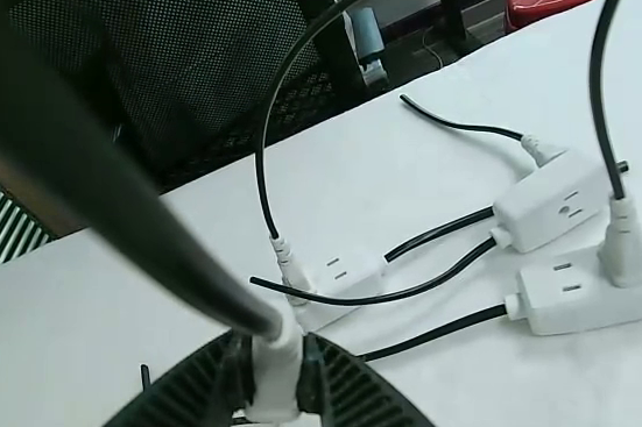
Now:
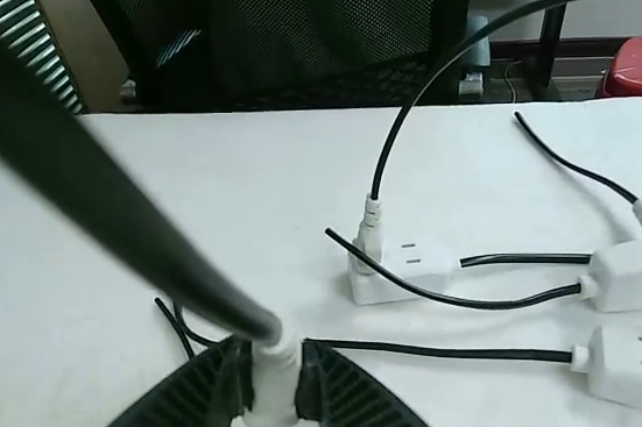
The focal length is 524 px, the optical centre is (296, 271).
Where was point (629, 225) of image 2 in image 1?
[529, 159]
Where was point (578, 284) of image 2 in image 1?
[491, 237]
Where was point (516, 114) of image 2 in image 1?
[402, 97]
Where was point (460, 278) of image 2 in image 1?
[392, 272]
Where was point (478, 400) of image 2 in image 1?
[438, 381]
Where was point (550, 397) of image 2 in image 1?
[500, 352]
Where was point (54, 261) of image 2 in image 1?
[35, 400]
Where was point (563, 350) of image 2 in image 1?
[497, 305]
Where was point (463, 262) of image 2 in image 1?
[387, 257]
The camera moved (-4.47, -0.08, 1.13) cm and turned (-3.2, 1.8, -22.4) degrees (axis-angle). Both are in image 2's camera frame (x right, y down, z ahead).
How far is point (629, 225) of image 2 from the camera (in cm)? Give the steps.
Match in image 1: (529, 159)
Lens distortion: small
Without the rotation = (529, 159) rotated by (3.2, -1.8, 22.4) degrees = (542, 225)
Shift in x = 542 - 629 = -87 px
Pixels from centre = 542 - 296 = 246 px
Depth = (focal length * move right - pixels from centre * move ahead) / shift = (524 * (-4.47) - 246 * 1.13) / (-87) = (-2342.28 - 277.98) / (-87) = -2620.26 / (-87) = 30.1 cm
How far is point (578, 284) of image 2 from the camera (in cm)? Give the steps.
Match in image 1: (491, 237)
Lens distortion: small
Without the rotation = (491, 237) rotated by (3.2, -1.8, 22.4) degrees = (477, 282)
Shift in x = 477 - 578 = -101 px
Pixels from centre = 477 - 296 = 181 px
Depth = (focal length * move right - pixels from centre * move ahead) / shift = (524 * (-4.47) - 181 * 1.13) / (-101) = (-2342.28 - 204.53) / (-101) = -2546.81 / (-101) = 25.2 cm
